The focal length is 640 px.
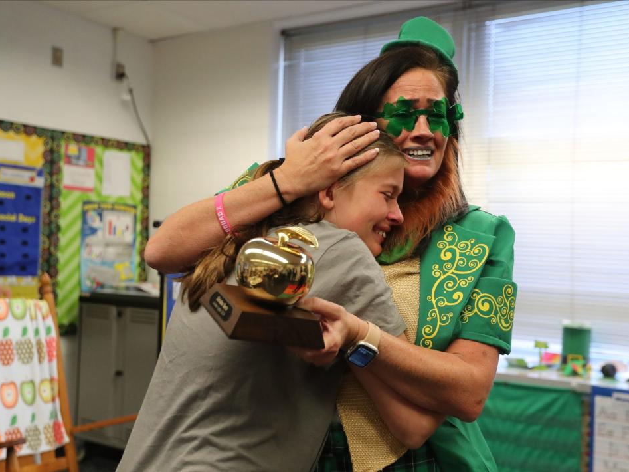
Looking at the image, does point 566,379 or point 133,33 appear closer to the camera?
point 566,379

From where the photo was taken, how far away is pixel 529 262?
3.60 meters

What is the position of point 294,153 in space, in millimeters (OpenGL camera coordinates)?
(-34, 142, -1113)

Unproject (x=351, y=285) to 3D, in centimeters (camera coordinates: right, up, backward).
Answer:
(5, -7, -95)

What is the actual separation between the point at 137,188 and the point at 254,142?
1.05 m

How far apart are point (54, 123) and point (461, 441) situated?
3.79m

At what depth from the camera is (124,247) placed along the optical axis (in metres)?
4.68

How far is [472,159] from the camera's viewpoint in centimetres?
379

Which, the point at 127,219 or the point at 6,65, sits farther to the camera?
the point at 127,219

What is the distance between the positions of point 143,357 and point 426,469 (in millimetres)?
3181

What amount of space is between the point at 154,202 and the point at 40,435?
2.28 m

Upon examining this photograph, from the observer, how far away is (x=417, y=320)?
1141 millimetres

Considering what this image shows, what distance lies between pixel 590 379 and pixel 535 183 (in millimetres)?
1119

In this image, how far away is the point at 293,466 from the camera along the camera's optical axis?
3.16 feet

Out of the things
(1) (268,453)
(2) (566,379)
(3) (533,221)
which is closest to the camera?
(1) (268,453)

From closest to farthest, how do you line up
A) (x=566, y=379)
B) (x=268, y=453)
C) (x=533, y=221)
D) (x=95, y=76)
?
(x=268, y=453), (x=566, y=379), (x=533, y=221), (x=95, y=76)

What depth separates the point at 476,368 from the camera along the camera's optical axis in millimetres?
1066

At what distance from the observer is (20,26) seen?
157 inches

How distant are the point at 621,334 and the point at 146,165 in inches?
135

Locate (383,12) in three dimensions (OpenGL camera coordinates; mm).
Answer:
(437, 1411, -4070)

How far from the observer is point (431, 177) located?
1.26 m

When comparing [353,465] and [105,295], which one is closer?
[353,465]

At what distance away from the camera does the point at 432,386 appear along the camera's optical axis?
39.5 inches
